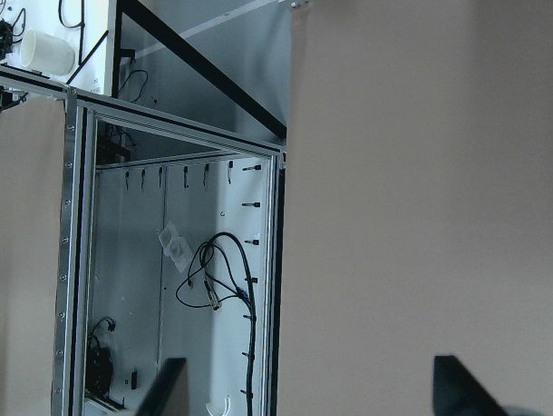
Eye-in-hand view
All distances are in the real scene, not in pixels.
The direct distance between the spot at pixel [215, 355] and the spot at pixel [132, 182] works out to 691 mm.
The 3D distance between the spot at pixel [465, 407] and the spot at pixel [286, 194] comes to 386 mm.
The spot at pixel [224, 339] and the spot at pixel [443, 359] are 1001 mm apart.
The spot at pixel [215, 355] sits 1078 mm from the camera.
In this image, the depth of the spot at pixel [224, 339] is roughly 1065 mm.
